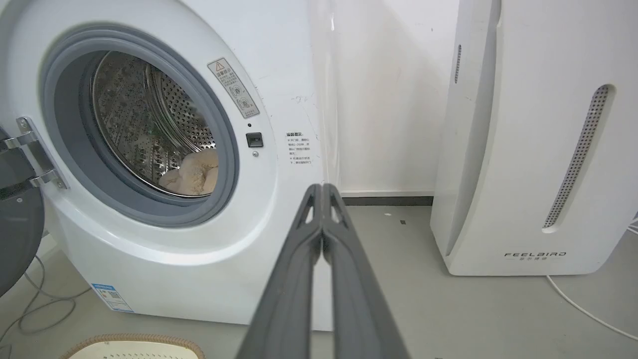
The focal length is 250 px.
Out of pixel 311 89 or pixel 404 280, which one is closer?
pixel 311 89

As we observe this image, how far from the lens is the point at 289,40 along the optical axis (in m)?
0.27

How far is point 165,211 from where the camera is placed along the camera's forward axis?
1.571ft

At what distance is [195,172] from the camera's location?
598mm

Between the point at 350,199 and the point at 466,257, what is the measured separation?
18.20 inches

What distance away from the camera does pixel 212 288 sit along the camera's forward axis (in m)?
0.52

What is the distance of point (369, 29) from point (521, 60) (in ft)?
1.43

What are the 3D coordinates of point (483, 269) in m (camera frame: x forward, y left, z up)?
(0.630, -0.435, -0.238)

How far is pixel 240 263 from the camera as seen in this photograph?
46.3cm

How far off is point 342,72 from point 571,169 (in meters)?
0.61

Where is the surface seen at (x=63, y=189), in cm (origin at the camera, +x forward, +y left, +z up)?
(45.3, 49.1, -1.9)

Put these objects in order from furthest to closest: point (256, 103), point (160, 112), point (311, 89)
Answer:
point (160, 112) > point (256, 103) > point (311, 89)

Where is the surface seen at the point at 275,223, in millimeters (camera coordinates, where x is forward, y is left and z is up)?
(402, 68, -73)

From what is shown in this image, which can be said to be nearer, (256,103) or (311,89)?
(311,89)

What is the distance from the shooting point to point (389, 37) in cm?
70.3

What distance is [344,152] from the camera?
893mm

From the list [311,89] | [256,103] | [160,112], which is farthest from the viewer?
[160,112]

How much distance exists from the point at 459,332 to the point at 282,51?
0.67 m

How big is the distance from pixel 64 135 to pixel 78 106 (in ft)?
0.19

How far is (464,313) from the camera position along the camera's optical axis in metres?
0.58

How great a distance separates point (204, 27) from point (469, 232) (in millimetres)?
643

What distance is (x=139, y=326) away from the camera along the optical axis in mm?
621

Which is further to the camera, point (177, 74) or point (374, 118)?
point (374, 118)
